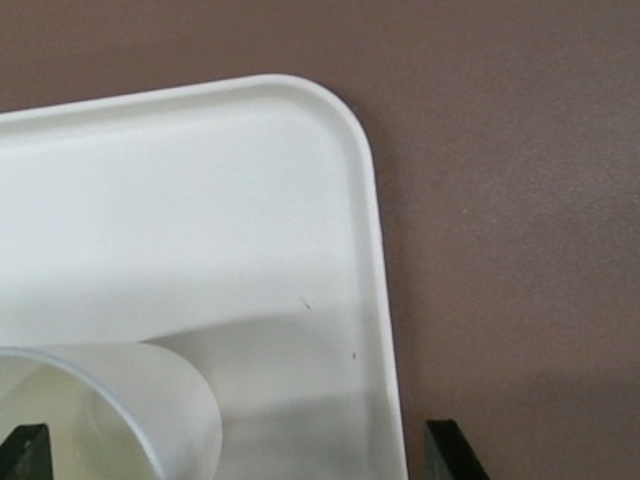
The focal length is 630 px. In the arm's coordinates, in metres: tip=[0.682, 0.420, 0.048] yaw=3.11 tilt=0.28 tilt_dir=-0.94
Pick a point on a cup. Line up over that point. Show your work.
Cup: pixel (131, 415)
Going straight down, the gripper lands at: (269, 395)
Error right in the picture ≈ -0.016 m
Error up in the picture ≈ 0.010 m (as if seen from straight overhead; perspective puts the point's pixel below the landing spot)
Picture right, in the arm's axes = (cos(yaw), sin(yaw)) = (cos(3.11), sin(3.11)) = (-1.000, 0.032)
Picture up, in the arm's axes = (-sin(yaw), cos(yaw)) = (-0.032, -1.000)
Move = error right · picture right + error up · picture up = -0.016 · (-1.000, 0.032) + 0.010 · (-0.032, -1.000) = (0.016, -0.011) m
Goal = tip + move = (0.682, 0.420) + (0.016, -0.011) = (0.698, 0.409) m
Length of the move = √(0.016² + (-0.011)²) = 0.019 m
Lined up before the move (within 0.02 m)? 0.019 < 0.02, so yes
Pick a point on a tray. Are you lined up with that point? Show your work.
Tray: pixel (200, 219)
Going straight down, the gripper lands at: (269, 395)
Error right in the picture ≈ -0.023 m
Error up in the picture ≈ 0.059 m
Picture right, in the arm's axes = (cos(yaw), sin(yaw)) = (cos(3.11), sin(3.11)) = (-1.000, 0.032)
Picture up, in the arm's axes = (-sin(yaw), cos(yaw)) = (-0.032, -1.000)
Move = error right · picture right + error up · picture up = -0.023 · (-1.000, 0.032) + 0.059 · (-0.032, -1.000) = (0.021, -0.060) m
Goal = tip + move = (0.682, 0.420) + (0.021, -0.060) = (0.703, 0.360) m
Length of the move = √(0.021² + (-0.060)²) = 0.064 m
Lined up (within 0.02 m)? 0.064 ≥ 0.02, so no
